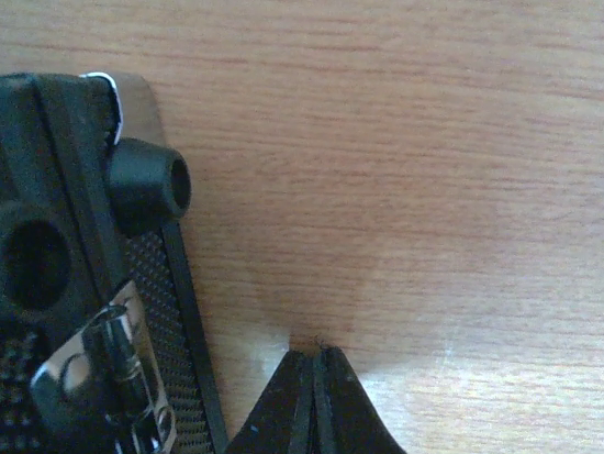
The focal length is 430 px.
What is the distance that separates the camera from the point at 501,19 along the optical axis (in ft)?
0.227

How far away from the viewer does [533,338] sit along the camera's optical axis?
0.291 feet

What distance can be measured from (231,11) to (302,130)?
2.4 centimetres

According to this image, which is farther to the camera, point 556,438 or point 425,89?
point 556,438

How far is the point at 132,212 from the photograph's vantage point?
0.059 metres

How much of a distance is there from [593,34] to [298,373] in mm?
77

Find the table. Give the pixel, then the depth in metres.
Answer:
(450, 174), 0.079 metres

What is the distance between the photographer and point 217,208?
0.285 feet

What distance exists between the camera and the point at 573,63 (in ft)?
0.230

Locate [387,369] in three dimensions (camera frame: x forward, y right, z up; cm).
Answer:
(9.6, 1.9, -3.2)

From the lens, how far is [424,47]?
0.236ft

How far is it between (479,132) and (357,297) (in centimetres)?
4.0

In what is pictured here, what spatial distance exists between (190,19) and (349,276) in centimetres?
5.7

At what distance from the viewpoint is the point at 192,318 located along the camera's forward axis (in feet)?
0.282

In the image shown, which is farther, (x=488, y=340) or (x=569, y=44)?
(x=488, y=340)

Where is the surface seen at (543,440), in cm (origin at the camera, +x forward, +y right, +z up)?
(9.7, 5.5, -4.9)

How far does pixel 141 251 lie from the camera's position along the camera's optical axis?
0.066 meters
